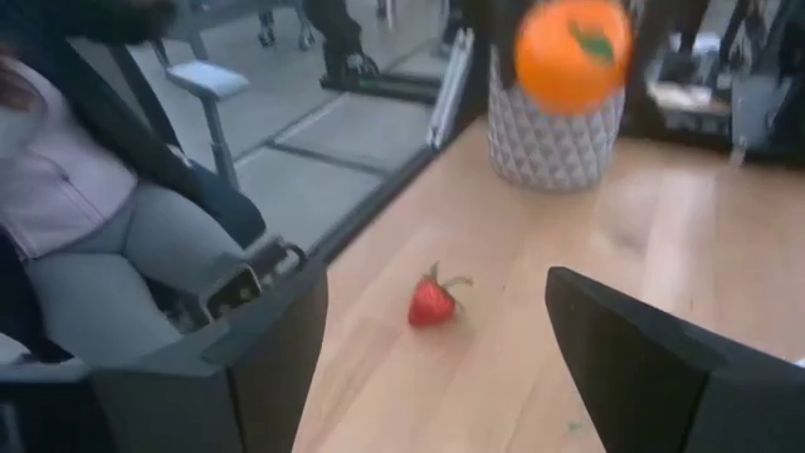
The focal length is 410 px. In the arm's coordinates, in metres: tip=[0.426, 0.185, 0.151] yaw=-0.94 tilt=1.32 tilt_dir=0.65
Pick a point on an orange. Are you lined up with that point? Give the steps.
Orange: pixel (572, 50)
Spot straight below the gripper: below the image
Offset right in the image ≈ 0.067 m
Offset up in the image ≈ 0.108 m
Image right, in the arm's axes = (cos(yaw), sin(yaw)) = (cos(-0.94), sin(-0.94)) = (0.590, -0.808)
Image up, in the arm's axes = (-sin(yaw), cos(yaw)) = (0.808, 0.590)
Move = offset right × image right + offset up × image up = 0.067 × (0.590, -0.808) + 0.108 × (0.808, 0.590) = (0.127, 0.010) m
New position = tip + move = (0.426, 0.185) + (0.127, 0.010) = (0.553, 0.195) m
Length of the move = √(0.127² + 0.010²) = 0.127 m
Lined up (within 0.02 m)? 0.127 ≥ 0.02, so no
